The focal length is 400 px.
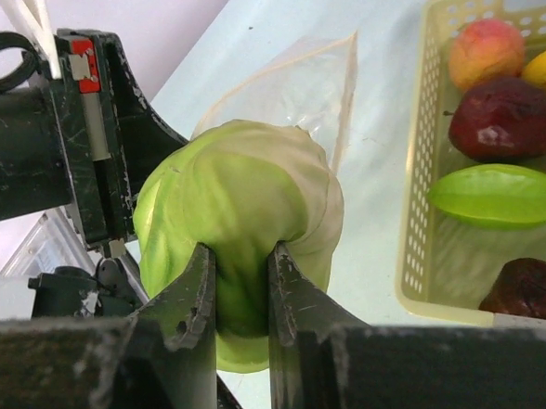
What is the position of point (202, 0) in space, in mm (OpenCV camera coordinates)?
(-121, -348, 670)

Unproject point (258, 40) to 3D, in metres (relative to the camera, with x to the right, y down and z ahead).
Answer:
(-0.023, -0.245, 0.593)

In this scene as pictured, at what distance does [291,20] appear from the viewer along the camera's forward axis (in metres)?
0.576

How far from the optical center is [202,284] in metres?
0.098

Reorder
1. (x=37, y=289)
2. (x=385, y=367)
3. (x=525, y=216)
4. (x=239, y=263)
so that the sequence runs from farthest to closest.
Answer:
(x=37, y=289), (x=525, y=216), (x=239, y=263), (x=385, y=367)

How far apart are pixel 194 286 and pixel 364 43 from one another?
0.480m

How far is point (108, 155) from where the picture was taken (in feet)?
0.564

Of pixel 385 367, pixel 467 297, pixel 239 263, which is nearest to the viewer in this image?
pixel 385 367

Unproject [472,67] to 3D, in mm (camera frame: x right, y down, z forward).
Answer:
(180, -125, 372)

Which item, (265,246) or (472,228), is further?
(472,228)

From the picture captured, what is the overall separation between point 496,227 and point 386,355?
362mm

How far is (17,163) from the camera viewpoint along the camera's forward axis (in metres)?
0.157

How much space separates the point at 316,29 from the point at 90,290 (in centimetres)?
44.0

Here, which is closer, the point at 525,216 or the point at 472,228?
the point at 525,216

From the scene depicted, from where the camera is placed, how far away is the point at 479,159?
353 millimetres

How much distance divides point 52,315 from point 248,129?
0.351 m

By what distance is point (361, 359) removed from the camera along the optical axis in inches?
1.34

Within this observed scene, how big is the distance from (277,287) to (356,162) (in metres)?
0.369

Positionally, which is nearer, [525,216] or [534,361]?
[534,361]

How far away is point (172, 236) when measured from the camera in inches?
5.96

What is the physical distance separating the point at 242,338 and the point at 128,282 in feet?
1.446

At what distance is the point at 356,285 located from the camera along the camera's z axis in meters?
0.403

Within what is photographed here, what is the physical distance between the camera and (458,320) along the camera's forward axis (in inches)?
11.15
